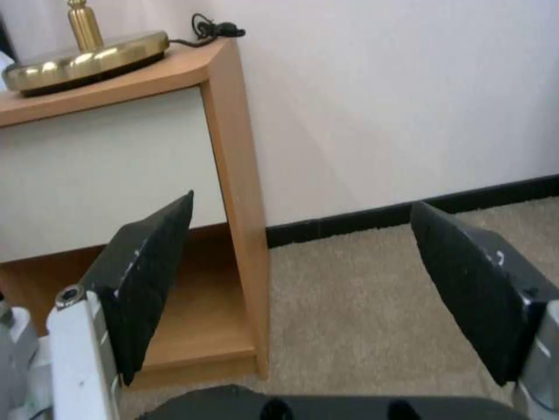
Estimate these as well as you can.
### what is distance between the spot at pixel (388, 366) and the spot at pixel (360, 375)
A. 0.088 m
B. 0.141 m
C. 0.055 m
C

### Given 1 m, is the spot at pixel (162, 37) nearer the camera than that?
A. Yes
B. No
A

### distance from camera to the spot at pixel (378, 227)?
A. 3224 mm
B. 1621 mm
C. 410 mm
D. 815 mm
D

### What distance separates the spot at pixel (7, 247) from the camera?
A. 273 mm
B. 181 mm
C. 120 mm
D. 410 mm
D

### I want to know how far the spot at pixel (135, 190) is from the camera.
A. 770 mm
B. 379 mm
B

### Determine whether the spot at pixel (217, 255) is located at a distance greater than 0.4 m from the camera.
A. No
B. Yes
B

